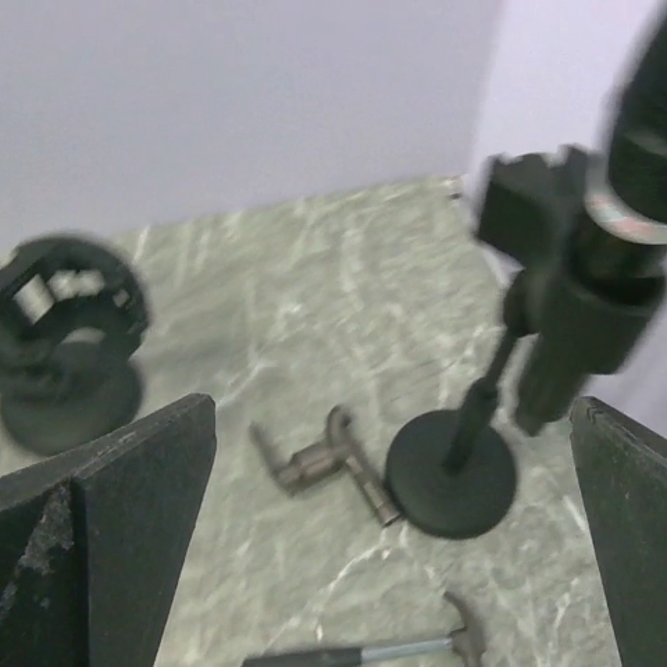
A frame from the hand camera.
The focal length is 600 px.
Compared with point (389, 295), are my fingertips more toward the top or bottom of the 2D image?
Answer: bottom
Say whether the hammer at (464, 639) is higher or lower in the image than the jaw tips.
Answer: lower
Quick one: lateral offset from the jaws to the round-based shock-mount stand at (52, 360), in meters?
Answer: 0.217 meters left
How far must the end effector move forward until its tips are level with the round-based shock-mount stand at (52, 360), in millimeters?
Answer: 141 millimeters
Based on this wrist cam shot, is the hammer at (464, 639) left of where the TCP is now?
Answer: no
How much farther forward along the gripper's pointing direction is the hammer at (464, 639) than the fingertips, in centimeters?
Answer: 2.4 centimeters
